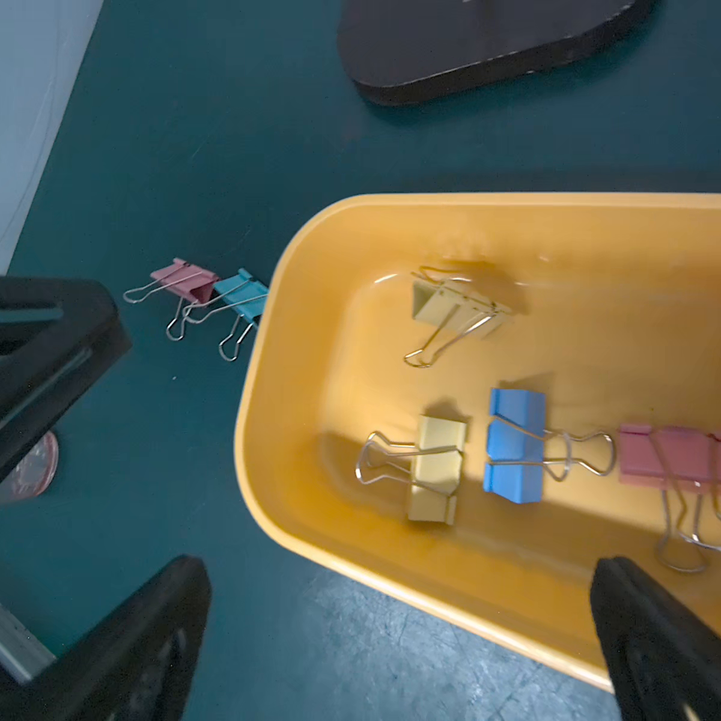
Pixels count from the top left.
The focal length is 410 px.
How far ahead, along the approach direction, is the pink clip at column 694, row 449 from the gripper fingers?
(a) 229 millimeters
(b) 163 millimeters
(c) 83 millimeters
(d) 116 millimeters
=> c
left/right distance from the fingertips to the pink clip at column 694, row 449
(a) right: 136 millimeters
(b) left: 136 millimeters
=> a
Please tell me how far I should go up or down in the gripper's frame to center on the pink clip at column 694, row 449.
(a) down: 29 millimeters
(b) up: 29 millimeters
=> a
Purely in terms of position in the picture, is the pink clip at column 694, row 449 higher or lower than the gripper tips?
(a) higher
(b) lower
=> a
